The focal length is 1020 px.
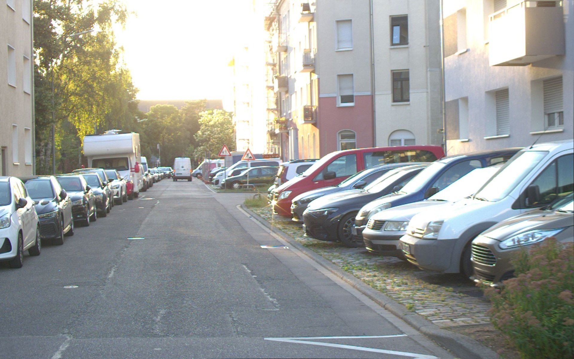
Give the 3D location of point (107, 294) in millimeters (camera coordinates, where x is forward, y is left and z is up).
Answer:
(12815, 2222, -1478)

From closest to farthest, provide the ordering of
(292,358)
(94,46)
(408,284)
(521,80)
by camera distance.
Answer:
(292,358)
(408,284)
(521,80)
(94,46)

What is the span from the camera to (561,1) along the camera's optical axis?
23.7m

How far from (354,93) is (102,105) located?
16399 millimetres

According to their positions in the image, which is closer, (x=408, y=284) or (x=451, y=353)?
(x=451, y=353)

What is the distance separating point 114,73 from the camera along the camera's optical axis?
6152 centimetres

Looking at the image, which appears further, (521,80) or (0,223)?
(521,80)

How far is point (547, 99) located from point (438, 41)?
124 ft

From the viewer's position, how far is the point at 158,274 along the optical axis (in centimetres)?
1524

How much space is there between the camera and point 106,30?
64868mm

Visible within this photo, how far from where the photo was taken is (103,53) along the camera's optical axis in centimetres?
6451

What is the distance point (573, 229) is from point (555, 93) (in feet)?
53.9

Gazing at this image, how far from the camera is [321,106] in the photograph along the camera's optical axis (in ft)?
221

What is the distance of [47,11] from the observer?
53755 mm

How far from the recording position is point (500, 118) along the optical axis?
30058 mm

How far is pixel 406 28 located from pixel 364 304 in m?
57.9

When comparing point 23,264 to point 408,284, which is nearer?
point 408,284

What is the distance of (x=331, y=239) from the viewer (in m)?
19.2

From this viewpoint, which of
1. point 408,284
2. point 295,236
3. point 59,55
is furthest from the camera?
point 59,55

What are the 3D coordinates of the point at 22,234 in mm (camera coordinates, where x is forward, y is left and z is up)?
(16047, 4111, -920)

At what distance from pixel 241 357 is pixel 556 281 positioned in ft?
8.85

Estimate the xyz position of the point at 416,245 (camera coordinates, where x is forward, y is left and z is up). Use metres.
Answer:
(13.22, -1.70, -0.89)

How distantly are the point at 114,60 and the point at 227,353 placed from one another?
175ft
